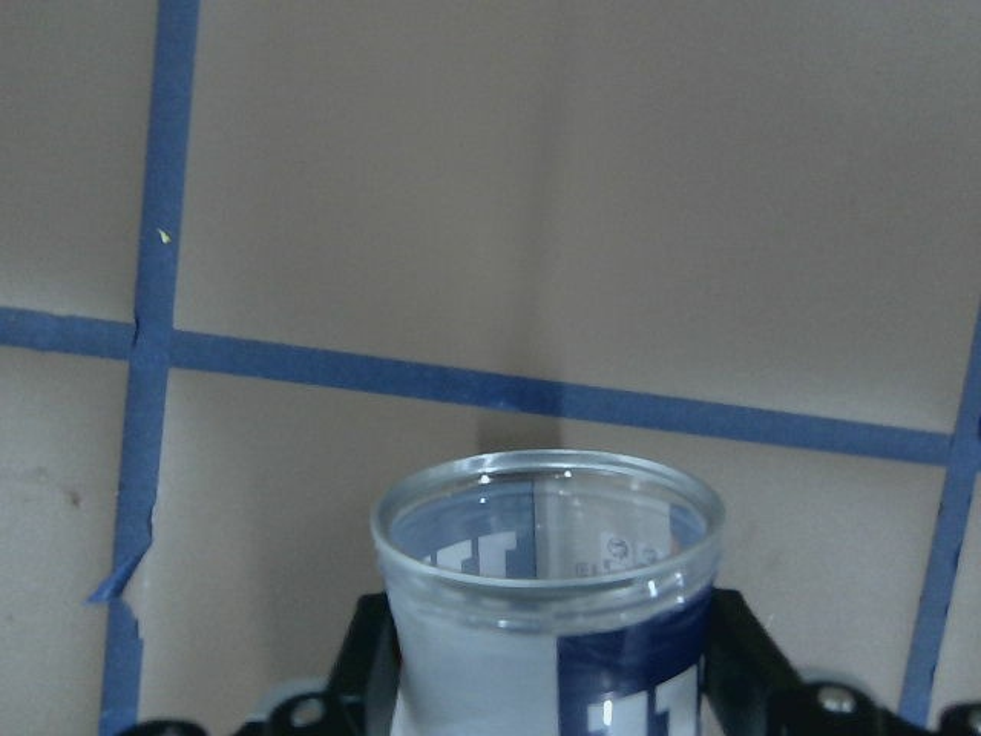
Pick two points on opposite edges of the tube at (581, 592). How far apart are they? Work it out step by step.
True size ≈ 6.2 cm
Opposite edges: (387, 592), (708, 592)
Apparent size = 708 - 387 = 321 px
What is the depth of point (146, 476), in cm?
18.8
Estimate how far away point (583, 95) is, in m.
0.190
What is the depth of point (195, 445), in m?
0.188
